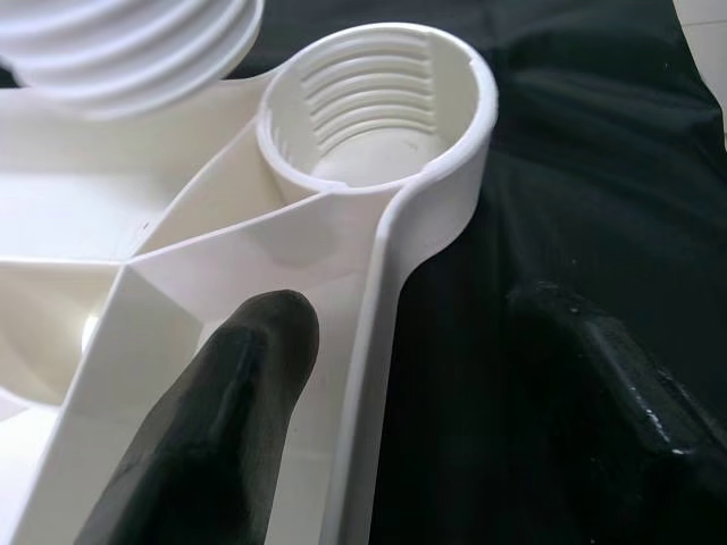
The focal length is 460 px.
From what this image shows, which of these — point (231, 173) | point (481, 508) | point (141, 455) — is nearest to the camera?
point (141, 455)

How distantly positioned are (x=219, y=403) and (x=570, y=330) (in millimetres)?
52

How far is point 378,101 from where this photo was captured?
13.3 centimetres

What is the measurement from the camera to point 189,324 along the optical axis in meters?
0.107

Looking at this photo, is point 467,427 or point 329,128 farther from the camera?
point 329,128

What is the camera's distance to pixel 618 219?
0.117 metres

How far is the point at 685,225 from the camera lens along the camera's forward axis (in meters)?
0.111

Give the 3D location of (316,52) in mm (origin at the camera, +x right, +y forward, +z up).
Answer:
(-13, 118, 57)

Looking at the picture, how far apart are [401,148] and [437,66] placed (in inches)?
0.95

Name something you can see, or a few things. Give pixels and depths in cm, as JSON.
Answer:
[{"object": "threaded corner socket", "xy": [375, 101], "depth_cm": 13.3}]

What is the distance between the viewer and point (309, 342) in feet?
0.302

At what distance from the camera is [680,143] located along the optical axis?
0.403 ft

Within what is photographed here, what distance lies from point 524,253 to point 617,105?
57 millimetres

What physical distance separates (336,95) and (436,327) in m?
0.072

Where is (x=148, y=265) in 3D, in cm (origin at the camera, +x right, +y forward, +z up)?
(-4.9, 10.2, 0.2)

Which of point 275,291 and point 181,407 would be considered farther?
point 275,291

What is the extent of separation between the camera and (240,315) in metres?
0.093

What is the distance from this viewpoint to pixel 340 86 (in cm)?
13.0
